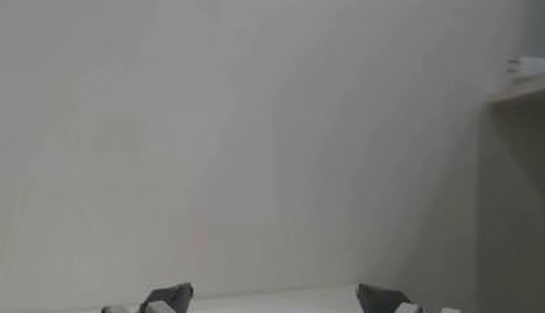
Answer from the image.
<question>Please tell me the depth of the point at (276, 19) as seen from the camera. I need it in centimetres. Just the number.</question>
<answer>69.0</answer>
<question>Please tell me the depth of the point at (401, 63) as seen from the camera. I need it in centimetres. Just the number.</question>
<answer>72.8</answer>
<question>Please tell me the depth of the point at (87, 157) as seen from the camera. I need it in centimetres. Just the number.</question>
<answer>63.3</answer>
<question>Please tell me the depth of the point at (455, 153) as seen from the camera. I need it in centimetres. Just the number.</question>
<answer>74.3</answer>
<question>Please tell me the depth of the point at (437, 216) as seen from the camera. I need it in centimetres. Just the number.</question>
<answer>73.5</answer>
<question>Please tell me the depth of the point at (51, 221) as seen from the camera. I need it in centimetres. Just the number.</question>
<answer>62.1</answer>
